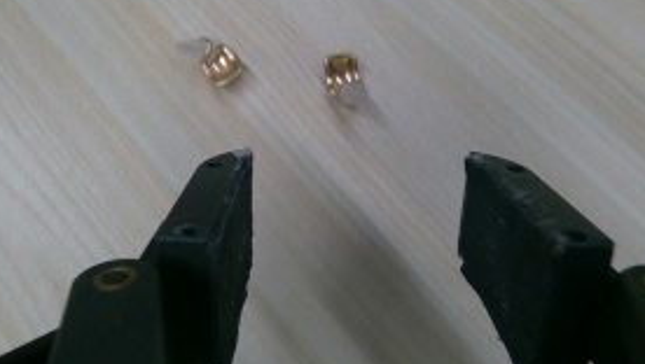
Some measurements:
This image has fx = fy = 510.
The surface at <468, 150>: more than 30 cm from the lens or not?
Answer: no
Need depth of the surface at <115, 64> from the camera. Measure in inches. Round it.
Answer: I'd say 6 in.
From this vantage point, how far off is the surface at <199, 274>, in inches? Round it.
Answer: That's 3 in.
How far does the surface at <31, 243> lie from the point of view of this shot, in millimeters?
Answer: It's roughly 138 mm from the lens.
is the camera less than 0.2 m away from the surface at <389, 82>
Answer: yes
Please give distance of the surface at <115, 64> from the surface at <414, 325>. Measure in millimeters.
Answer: My estimate is 113 mm.
